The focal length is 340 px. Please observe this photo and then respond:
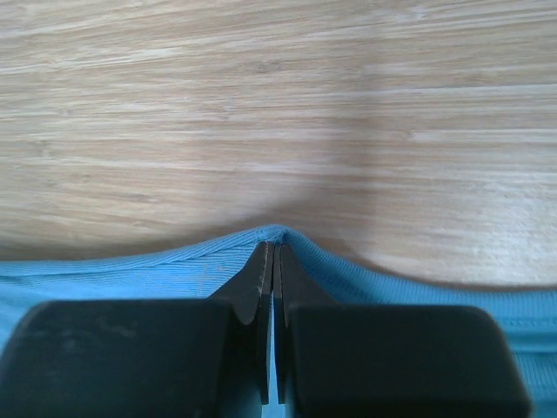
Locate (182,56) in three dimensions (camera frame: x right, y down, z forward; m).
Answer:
(-0.053, -0.083, 0.184)

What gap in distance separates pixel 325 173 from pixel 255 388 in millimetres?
118

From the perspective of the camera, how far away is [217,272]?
209mm

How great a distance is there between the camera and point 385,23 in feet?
0.48

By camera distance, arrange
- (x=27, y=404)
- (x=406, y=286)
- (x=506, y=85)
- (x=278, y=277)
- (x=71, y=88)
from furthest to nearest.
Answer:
(x=71, y=88) > (x=406, y=286) > (x=506, y=85) > (x=278, y=277) > (x=27, y=404)

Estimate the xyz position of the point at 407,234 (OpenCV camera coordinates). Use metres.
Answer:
(0.062, 0.013, 0.164)

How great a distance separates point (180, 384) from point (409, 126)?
0.15m

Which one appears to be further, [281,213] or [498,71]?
[281,213]

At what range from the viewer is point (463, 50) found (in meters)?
0.14

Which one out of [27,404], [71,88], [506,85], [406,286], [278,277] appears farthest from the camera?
[71,88]

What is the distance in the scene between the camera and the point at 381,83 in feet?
0.50

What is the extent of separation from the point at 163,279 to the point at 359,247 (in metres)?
0.13

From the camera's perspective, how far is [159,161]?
0.21m

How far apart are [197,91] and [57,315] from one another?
171 mm

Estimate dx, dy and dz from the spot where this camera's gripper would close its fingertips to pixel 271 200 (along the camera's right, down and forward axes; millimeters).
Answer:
(-1, -22, 36)

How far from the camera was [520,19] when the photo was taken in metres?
0.13

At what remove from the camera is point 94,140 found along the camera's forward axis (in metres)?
0.22

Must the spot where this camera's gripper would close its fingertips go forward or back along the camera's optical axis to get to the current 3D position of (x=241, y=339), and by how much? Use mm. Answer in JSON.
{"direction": "back", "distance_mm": 102}

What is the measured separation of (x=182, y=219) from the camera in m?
0.21

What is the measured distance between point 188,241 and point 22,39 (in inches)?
6.81

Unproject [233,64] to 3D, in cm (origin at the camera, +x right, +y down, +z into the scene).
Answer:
(-2.4, -7.5, 17.5)

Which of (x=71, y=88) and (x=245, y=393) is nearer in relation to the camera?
(x=245, y=393)

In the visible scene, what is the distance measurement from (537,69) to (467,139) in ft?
0.11

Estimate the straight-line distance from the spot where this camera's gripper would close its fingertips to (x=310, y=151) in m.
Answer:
0.06

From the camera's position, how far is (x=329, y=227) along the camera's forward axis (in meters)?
0.18

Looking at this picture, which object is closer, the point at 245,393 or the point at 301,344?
the point at 301,344

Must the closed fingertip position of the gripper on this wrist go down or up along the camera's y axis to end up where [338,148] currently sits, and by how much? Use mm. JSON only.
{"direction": "up", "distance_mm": 47}
